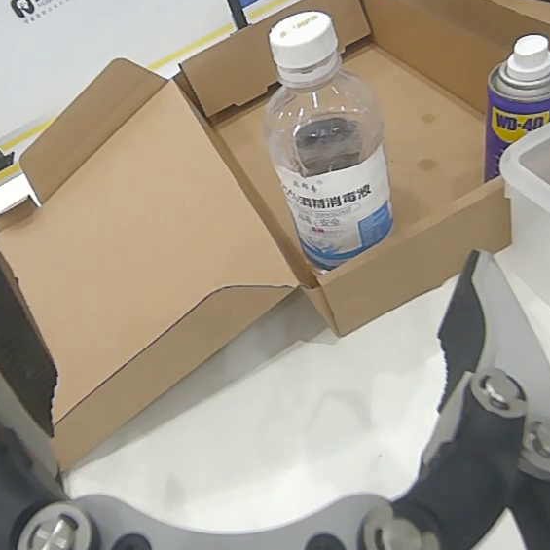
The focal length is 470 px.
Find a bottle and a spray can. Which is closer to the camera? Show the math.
Bottle: pixel (321, 123), depth ~ 23.3 cm
Spray can: pixel (530, 88), depth ~ 26.0 cm
Comparison: 23.3 < 26.0
Answer: bottle
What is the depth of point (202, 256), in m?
0.32
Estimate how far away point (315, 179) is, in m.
0.25
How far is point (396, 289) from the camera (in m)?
0.29
